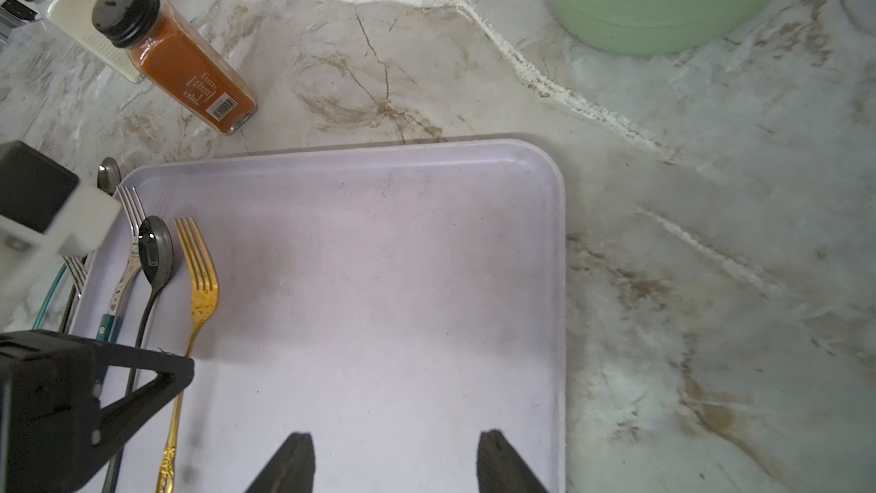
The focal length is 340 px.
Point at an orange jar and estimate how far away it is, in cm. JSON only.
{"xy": [140, 22], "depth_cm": 21.9}
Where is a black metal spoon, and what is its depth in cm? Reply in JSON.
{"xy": [154, 233], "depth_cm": 27.1}
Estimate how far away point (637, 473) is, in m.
0.160
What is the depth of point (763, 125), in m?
0.180
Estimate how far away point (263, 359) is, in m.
0.237
